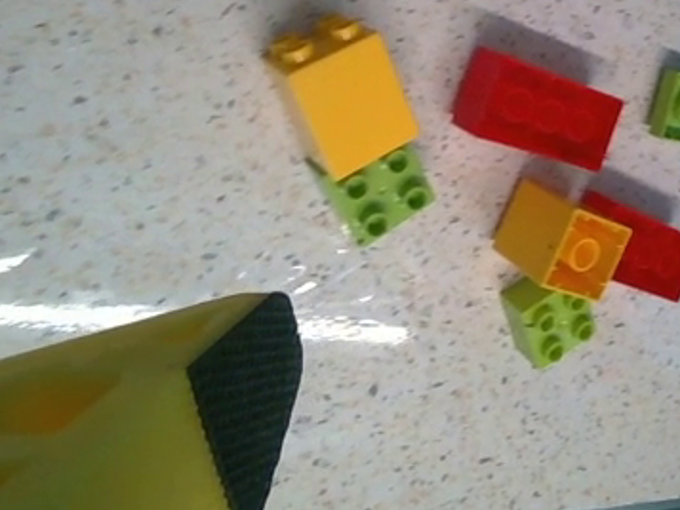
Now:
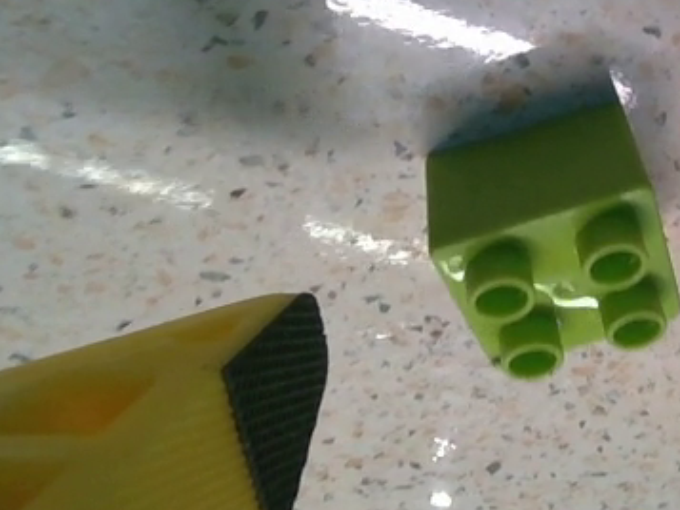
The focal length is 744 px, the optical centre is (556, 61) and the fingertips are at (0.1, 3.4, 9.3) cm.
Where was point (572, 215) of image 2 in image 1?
[383, 159]
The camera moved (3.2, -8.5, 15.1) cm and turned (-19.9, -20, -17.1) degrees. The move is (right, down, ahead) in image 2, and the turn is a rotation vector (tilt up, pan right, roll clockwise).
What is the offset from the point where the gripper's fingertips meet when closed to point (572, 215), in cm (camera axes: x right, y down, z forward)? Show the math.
Match in image 1: (383, 159)
Lens distortion: small
Corrected for the turn = (383, 159) rotated by (19.9, 20, 17.1) degrees = (662, -117)
Parallax in y = -117 - 215 = -332 px
Pixels from centre = -117 - 61 = -178 px
Depth = (focal length * move down - pixels from centre * move ahead) / parallax = (744 * (-8.5) - (-178) * 15.1) / (-332) = (-6324 - (-2687.8)) / (-332) = -3636.2 / (-332) = 11.0 cm
Right of the camera = (x - centre x) * depth / focal length = (572 - 556) * 11.0 / 744 = 0.2 cm
Down from the camera = (y - centre y) * depth / focal length = (215 - 61) * 11.0 / 744 = 2.3 cm
From the fingertips = (right, down, depth) - fingertips = (0.2, 2.3, 11.0) - (0.1, 3.4, 9.3) = (0.1, -1.1, 1.7) cm
If I closed now, would that point be between the fingertips? no
